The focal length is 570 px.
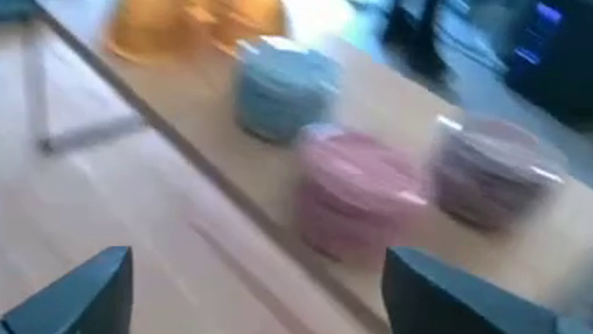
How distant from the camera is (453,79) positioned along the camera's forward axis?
293.8cm

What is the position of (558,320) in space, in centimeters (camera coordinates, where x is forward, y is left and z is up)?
(7.9, -3.4, -2.0)

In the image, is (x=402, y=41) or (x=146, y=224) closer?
(x=146, y=224)

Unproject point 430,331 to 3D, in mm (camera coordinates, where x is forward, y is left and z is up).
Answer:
(91, -20, -25)

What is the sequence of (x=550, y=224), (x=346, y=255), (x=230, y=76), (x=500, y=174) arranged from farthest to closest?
(x=230, y=76)
(x=550, y=224)
(x=500, y=174)
(x=346, y=255)

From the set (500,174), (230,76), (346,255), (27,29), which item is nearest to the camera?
(346,255)

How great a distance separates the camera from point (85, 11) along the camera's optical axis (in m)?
0.42

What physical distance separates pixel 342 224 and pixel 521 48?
296.3cm

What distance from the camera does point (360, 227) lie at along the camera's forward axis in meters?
0.25

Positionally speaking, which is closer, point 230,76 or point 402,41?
point 230,76

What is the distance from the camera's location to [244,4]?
15.99 inches

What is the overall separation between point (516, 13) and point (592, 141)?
2.677 ft

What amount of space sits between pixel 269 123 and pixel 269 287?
0.17 metres

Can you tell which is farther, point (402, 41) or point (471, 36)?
point (471, 36)

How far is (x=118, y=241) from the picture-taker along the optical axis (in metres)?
0.44

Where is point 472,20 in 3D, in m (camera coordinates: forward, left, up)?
(3.491, -1.011, 0.855)

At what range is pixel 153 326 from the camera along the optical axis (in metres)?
0.39

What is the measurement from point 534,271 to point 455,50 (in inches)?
122.31

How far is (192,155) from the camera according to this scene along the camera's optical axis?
0.32 meters

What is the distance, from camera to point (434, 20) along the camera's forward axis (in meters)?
2.92

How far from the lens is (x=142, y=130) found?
0.56 m

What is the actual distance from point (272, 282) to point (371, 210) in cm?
22.3

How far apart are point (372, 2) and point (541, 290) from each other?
10.891ft
